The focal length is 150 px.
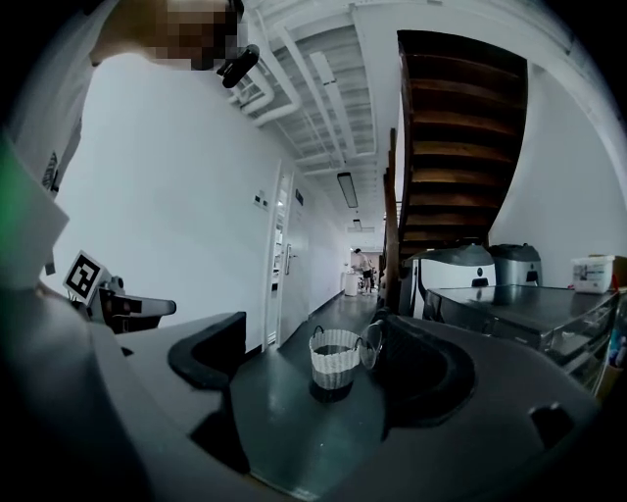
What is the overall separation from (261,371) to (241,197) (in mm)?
1480

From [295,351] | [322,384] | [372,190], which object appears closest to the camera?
[322,384]

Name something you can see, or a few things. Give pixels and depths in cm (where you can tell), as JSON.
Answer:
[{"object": "dark staircase", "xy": [461, 126]}, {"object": "distant basket", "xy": [335, 358], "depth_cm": 76.5}]

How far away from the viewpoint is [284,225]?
5.046 ft

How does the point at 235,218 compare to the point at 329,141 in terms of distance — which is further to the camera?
the point at 329,141

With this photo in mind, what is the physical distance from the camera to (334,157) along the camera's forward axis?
5.669 ft

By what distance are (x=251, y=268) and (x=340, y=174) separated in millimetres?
1768

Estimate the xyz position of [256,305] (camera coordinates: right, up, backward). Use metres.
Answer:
(-0.525, -0.536, -1.293)

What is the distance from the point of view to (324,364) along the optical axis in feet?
2.53

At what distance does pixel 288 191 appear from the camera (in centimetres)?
160.0

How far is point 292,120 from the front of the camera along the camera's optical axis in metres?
1.41

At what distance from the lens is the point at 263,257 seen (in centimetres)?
139.5

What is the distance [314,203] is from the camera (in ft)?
8.18

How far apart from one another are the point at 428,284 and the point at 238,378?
5.036ft

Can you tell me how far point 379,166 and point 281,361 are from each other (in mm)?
2622

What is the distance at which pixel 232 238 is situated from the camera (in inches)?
42.05

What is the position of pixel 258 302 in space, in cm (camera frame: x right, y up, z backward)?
(-51.4, -51.6, -132.0)

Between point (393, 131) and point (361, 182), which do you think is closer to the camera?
point (393, 131)
